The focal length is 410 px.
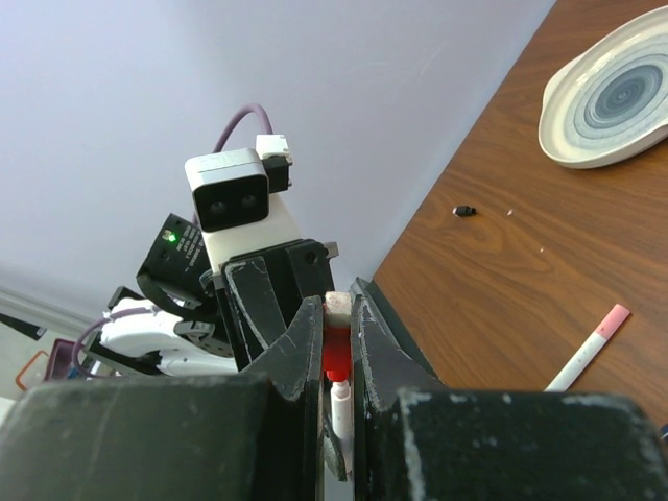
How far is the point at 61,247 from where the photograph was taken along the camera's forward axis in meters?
0.669

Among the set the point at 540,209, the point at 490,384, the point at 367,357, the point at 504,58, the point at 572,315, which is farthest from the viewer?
the point at 504,58

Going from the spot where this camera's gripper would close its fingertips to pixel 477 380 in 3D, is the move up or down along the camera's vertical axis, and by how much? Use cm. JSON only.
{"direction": "down", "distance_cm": 11.9}

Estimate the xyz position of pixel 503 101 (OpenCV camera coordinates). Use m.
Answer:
(0.261, -0.251, 0.659)

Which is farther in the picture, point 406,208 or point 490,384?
point 406,208

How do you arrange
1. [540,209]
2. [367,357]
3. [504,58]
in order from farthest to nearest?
[504,58] > [540,209] > [367,357]

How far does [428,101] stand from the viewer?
2.313ft

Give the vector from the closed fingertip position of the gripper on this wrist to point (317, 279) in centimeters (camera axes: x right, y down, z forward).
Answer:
(-1.3, -0.5, 9.0)

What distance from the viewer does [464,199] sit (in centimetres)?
62.9

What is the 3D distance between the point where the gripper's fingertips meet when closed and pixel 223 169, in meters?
0.114

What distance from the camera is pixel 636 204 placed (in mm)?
383

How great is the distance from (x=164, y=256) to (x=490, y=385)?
0.346m

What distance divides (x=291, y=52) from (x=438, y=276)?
0.411m

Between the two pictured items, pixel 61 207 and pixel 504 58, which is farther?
pixel 504 58

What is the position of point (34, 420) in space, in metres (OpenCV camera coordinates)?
(-0.024, 0.013, 0.032)

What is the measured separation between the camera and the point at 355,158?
0.716m

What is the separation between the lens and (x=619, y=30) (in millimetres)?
468

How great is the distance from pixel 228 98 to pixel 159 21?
0.136m

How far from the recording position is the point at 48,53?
1.867 ft

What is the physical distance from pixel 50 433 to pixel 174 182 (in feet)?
2.293

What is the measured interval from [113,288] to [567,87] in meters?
0.762

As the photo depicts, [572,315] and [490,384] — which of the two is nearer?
[572,315]

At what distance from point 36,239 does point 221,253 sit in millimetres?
591

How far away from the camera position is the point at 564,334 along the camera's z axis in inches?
15.23

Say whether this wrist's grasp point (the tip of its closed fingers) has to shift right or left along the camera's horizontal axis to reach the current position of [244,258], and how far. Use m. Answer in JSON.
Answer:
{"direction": "left", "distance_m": 0.054}

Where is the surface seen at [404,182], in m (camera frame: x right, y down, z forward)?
(0.113, -0.136, 0.750)

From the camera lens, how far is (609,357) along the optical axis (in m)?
0.341
